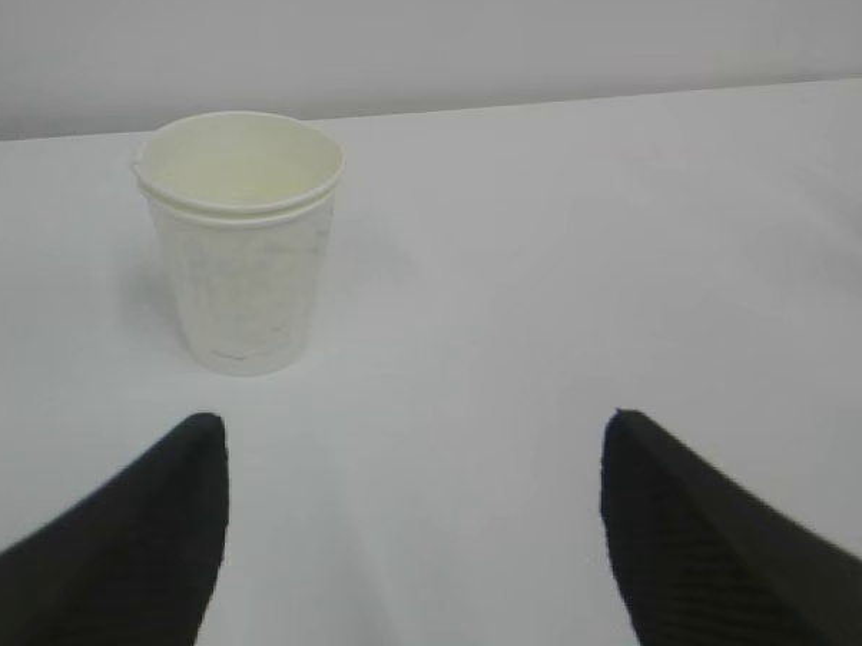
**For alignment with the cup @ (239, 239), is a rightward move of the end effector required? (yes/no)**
No.

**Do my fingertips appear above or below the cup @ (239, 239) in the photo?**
In the photo, the fingertips are below the cup @ (239, 239).

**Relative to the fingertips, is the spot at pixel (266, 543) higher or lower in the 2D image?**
In the 2D image, the spot at pixel (266, 543) appears lower than the fingertips.

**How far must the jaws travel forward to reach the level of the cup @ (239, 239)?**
Along the tool axis, the cup @ (239, 239) sits beyond the tool tip by 4.8 in.

